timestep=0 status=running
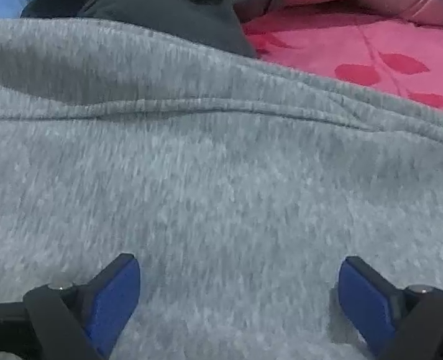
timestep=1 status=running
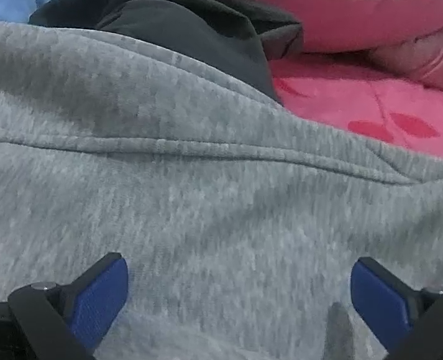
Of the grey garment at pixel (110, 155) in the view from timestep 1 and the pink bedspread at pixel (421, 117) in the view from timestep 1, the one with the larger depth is the pink bedspread.
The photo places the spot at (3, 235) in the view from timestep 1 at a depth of 138 mm.
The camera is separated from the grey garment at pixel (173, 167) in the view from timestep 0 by 173 mm.
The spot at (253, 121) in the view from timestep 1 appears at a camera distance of 184 mm.
